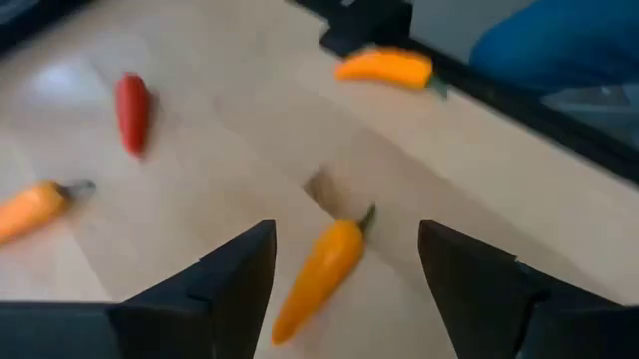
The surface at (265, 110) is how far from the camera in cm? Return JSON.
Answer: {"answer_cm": 17.7}
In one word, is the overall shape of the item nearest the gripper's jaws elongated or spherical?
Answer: Elongated
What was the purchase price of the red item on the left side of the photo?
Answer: The photo cannot show this.
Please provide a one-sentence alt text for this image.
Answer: A gripper with two dark jaws is positioned over a light surface on which orange and red peppers are scattered.
